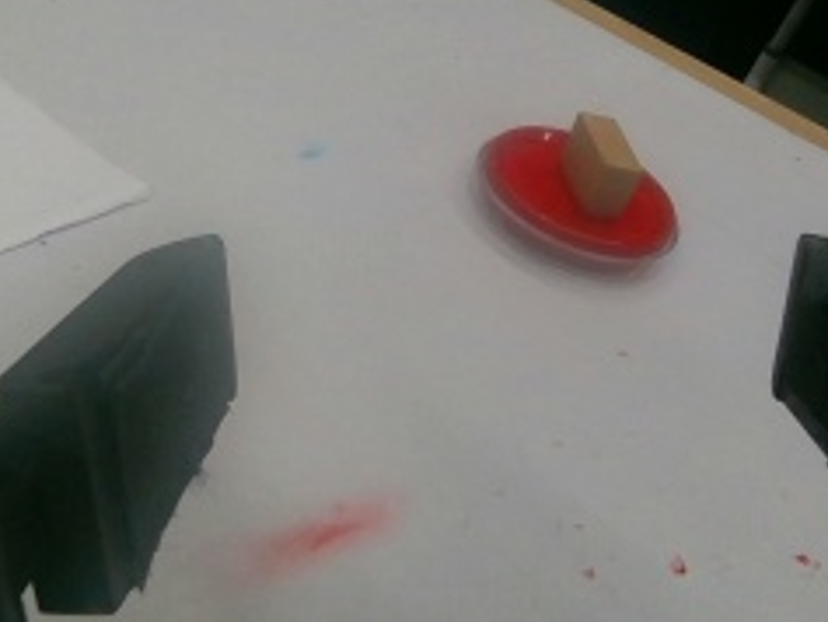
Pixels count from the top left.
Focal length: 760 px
Where the small pale wooden block at x=599, y=162 currently is, that's where the round red dish at x=525, y=183 should go; what's the move in the camera's left/right, up/down and forward/back directions?
=> 23 mm to the right, then 6 mm up, then 16 mm back.
Is the measured width of the small pale wooden block at x=599, y=162 above 40 mm? (yes/no)
=> No.
